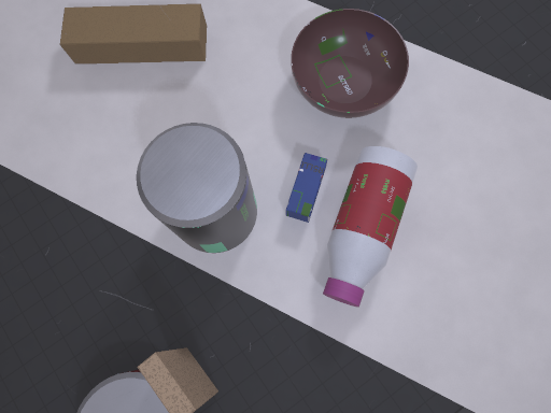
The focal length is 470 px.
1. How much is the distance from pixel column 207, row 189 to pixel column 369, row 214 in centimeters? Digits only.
13
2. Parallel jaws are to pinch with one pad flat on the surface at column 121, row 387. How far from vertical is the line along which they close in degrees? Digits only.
0
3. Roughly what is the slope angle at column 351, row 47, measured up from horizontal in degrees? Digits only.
30
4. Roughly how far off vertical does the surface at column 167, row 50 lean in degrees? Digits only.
0
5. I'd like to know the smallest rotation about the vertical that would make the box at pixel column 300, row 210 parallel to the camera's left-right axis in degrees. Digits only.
72
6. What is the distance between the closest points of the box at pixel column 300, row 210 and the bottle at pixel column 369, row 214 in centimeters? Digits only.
2
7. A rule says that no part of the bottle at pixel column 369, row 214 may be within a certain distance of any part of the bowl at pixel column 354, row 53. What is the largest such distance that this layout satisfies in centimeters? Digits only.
3
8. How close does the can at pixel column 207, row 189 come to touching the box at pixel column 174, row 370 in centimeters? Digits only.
8
